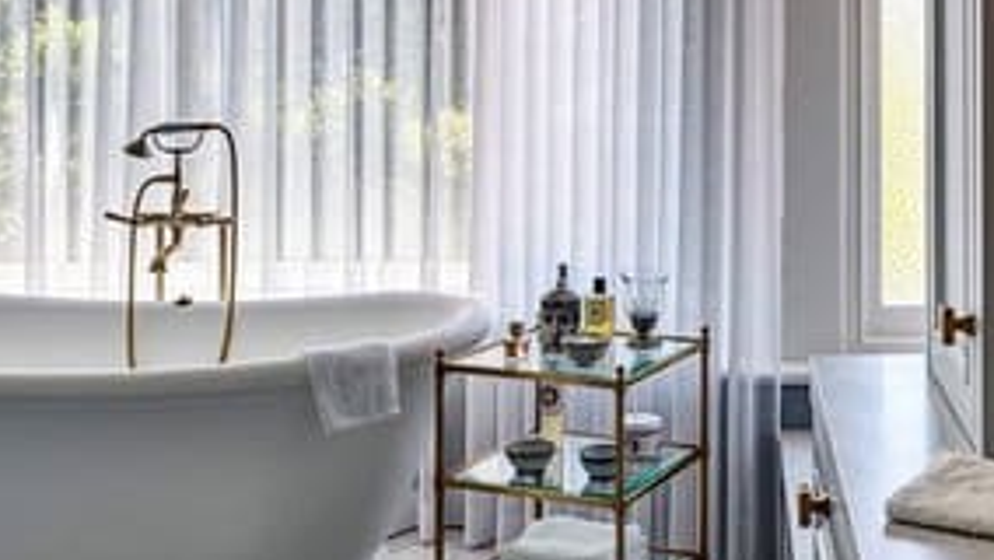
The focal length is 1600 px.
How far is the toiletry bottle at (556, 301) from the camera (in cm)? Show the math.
Endpoints: (559, 263), (559, 349)
Real size ≈ 18.4 cm
Size in the image = 349 − 263 = 86 px
Depth = focal length × real size ÷ size in the image = 1600 × 18.4 ÷ 86 = 342.3 cm
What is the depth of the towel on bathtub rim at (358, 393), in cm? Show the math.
Endpoints: (309, 386), (400, 386)
Real size ≈ 18.4 cm
Size in the image = 400 − 309 = 91 px
Depth = focal length × real size ÷ size in the image = 1600 × 18.4 ÷ 91 = 323.5 cm
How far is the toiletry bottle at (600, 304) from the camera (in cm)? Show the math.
Endpoints: (602, 276), (597, 340)
Real size ≈ 14.0 cm
Size in the image = √((602 − 597)² + (340 − 276)²) = 64 px
Depth = focal length × real size ÷ size in the image = 1600 × 14.0 ÷ 64 = 350.0 cm
